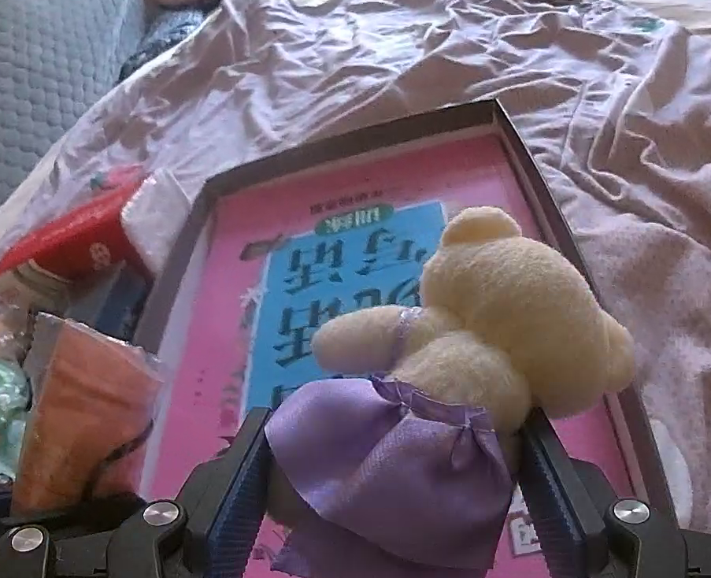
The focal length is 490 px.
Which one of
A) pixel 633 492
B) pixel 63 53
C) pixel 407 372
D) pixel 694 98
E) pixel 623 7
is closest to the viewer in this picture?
pixel 407 372

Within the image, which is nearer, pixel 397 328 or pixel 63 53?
pixel 397 328

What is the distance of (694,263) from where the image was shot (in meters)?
0.185

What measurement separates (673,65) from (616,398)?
302mm

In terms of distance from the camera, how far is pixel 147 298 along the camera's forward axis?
0.277m

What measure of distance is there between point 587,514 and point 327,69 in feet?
1.937

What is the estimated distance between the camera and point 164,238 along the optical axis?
30.2 cm

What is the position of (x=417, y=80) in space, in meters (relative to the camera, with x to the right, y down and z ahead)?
(0.053, -0.186, 0.403)

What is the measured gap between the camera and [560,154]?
0.952 ft

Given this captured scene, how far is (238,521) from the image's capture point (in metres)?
0.086

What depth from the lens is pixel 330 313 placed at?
256mm

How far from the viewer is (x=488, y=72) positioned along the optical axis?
409 millimetres

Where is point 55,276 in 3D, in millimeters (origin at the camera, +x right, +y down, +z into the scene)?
(-211, -9, 294)

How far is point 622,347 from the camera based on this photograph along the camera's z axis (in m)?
0.117

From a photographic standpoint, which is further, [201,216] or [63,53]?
[63,53]

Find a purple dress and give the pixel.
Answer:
(408, 468)

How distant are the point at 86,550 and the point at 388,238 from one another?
0.782 ft

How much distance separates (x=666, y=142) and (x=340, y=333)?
26.1cm
